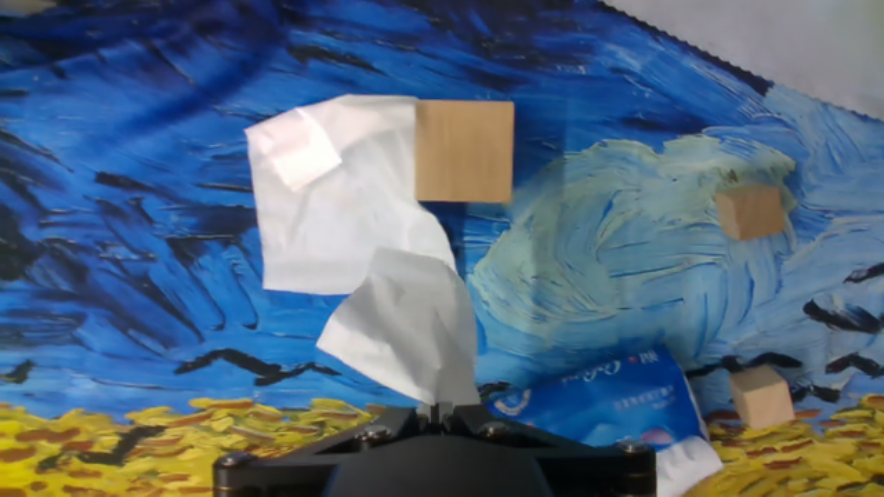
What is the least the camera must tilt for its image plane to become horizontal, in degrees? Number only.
13

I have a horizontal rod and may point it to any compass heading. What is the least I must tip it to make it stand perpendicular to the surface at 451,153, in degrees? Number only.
89

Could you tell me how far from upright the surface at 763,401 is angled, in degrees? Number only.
89

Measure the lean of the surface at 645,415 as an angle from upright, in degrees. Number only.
70

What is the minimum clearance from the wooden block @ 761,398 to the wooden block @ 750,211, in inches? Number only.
3.9

